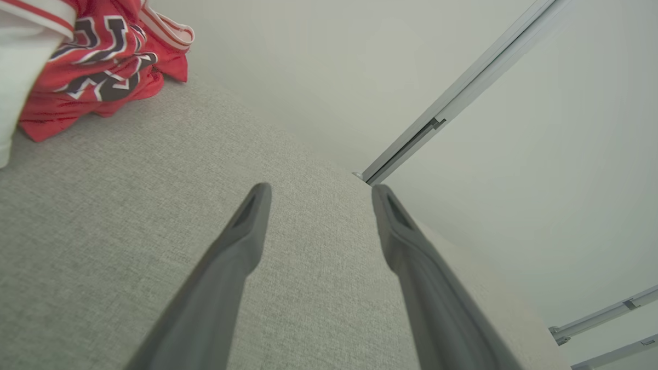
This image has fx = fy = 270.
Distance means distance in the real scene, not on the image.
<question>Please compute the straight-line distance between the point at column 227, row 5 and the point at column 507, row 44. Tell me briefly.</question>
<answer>Straight line: 0.637 meters.</answer>
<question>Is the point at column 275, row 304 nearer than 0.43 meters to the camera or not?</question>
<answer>Yes</answer>
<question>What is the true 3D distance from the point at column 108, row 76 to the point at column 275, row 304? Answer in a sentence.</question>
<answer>It's about 0.209 meters.</answer>
